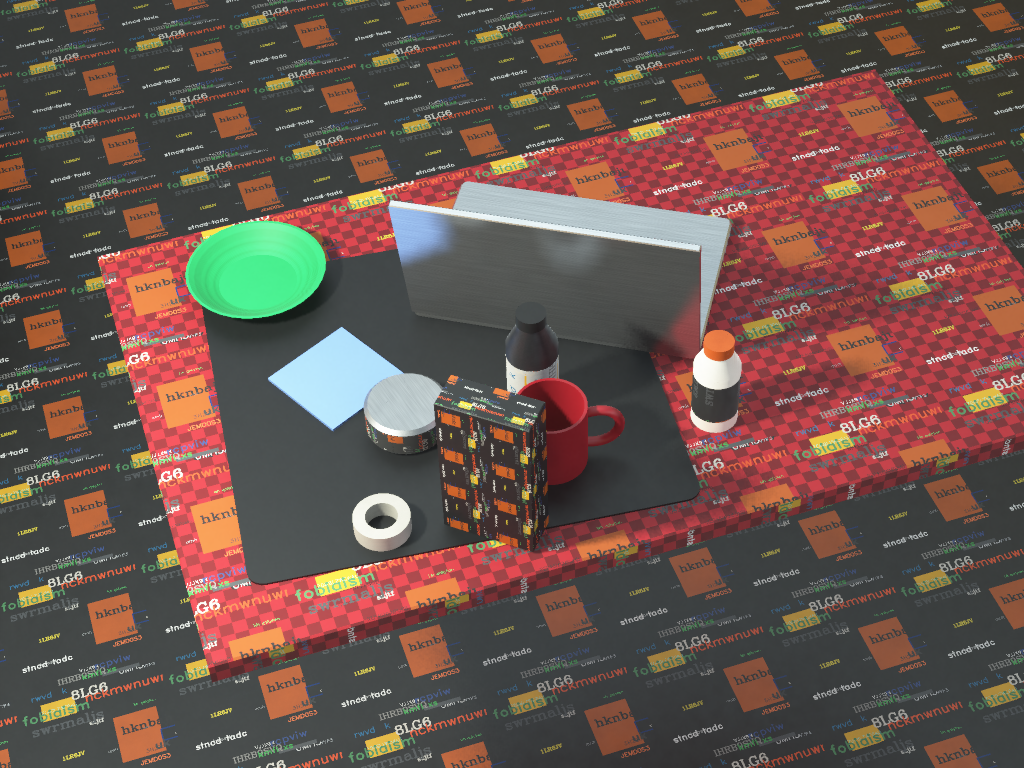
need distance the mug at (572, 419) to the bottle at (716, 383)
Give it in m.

0.15 m.

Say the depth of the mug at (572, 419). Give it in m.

1.91 m.

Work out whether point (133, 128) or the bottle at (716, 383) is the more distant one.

Point (133, 128).

